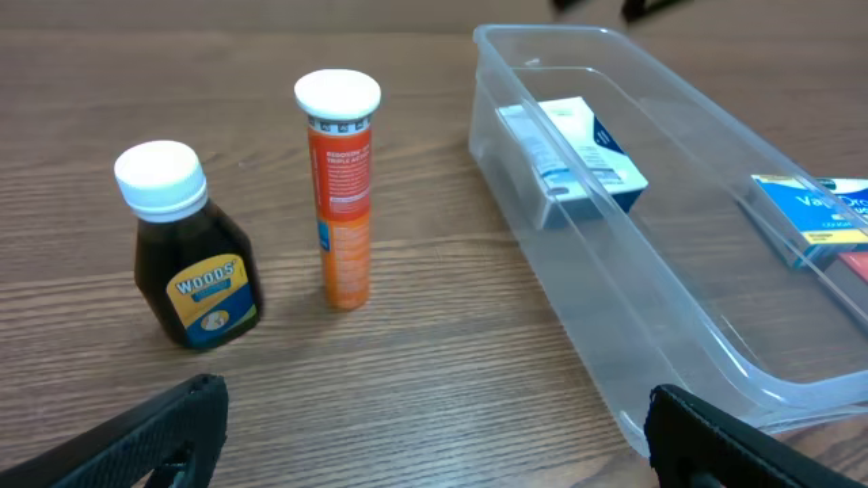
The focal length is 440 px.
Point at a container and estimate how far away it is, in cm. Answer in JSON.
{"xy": [688, 311], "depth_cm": 16.9}
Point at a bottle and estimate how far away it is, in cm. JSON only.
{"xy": [197, 278], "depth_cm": 19.9}
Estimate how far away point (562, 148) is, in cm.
23.3
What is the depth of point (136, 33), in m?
0.481
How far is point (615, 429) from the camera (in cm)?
23.1
